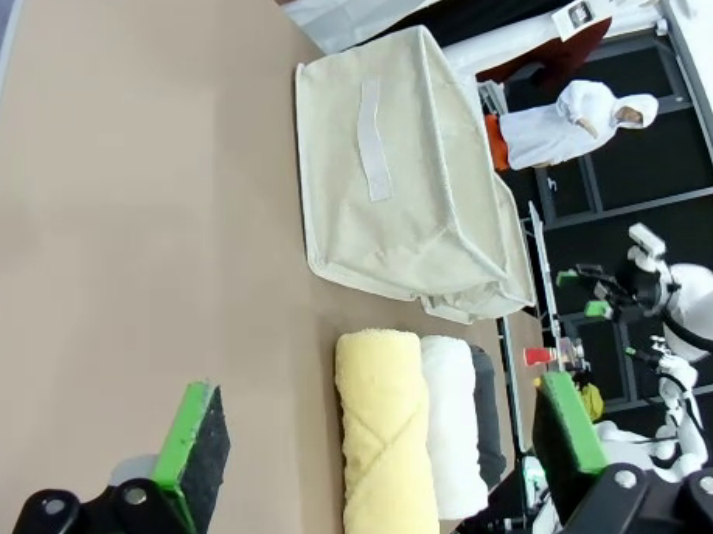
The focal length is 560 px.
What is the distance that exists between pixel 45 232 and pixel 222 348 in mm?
149

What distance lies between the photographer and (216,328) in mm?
360

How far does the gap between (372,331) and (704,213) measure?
13.315 feet

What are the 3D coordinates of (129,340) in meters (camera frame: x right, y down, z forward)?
(-0.123, 0.041, 0.287)

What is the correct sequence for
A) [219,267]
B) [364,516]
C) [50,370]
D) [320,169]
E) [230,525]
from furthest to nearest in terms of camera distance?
[320,169] > [364,516] > [219,267] > [230,525] > [50,370]

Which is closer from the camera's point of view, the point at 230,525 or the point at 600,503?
the point at 600,503

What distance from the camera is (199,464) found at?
114mm

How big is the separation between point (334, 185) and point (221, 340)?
196mm

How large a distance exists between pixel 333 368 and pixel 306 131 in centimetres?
22.1

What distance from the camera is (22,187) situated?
23.5 centimetres

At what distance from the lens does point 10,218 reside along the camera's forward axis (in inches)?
8.93

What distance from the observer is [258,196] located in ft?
1.441

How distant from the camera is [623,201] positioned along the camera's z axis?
3.922 meters

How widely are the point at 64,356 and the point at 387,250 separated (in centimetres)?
29.8

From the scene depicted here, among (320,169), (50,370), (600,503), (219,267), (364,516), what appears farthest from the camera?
(320,169)

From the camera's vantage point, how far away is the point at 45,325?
0.236 m

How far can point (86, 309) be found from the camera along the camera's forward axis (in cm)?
26.2

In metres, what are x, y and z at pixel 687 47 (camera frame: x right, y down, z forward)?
(2.607, -1.703, 3.653)

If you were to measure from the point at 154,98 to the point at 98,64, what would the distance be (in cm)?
5.1

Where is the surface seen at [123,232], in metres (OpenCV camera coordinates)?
(-0.130, -0.018, 0.297)

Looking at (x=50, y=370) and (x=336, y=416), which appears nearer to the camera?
(x=50, y=370)

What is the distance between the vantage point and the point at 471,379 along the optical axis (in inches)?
25.31
